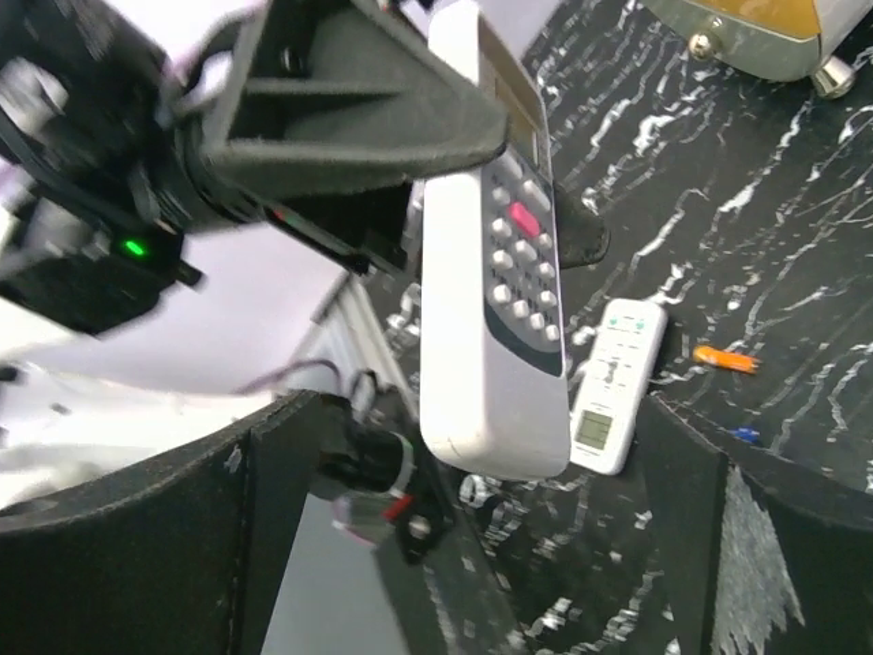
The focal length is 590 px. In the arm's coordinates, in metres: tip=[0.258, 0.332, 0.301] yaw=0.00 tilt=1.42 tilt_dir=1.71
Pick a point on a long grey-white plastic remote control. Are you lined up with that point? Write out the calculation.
Long grey-white plastic remote control: at (494, 313)
Going straight down, the gripper lands at: (824, 537)
Error right in the image ≈ 0.020 m (measured parallel to the ground, though from here the point appears left of the landing spot)
Error up in the image ≈ 0.012 m
Image right, in the arm's axes = (cos(yaw), sin(yaw)) = (cos(0.00), sin(0.00)) = (1.000, 0.000)
Image up, in the arm's axes = (-sin(yaw), cos(yaw)) = (0.000, 1.000)
Move = error right × image right + error up × image up = 0.020 × (1.000, 0.000) + 0.012 × (0.000, 1.000) = (0.020, 0.012) m
Goal = tip + move = (0.258, 0.332) + (0.020, 0.012) = (0.278, 0.344) m
Distance to move = √(0.020² + 0.012²) = 0.023 m
Lined up (within 0.02 m)? 0.023 ≥ 0.02, so no
